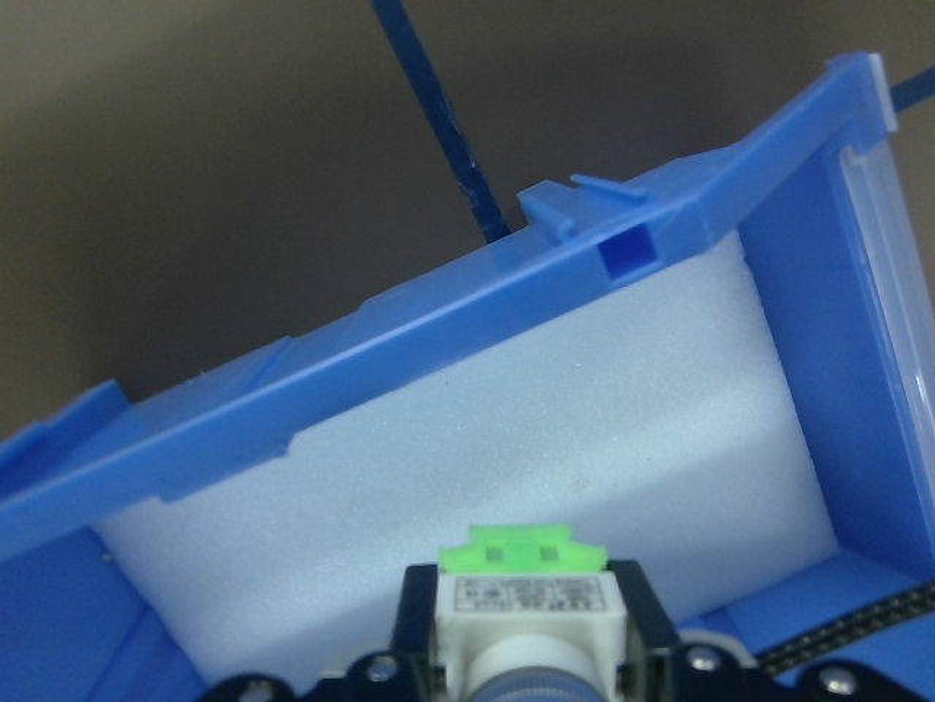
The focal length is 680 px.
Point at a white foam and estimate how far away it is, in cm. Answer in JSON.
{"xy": [634, 420], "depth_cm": 27.5}
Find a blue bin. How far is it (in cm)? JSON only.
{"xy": [807, 189], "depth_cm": 21.0}
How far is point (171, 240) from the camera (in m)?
0.266
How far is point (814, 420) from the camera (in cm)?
26.8
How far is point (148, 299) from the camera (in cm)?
27.2
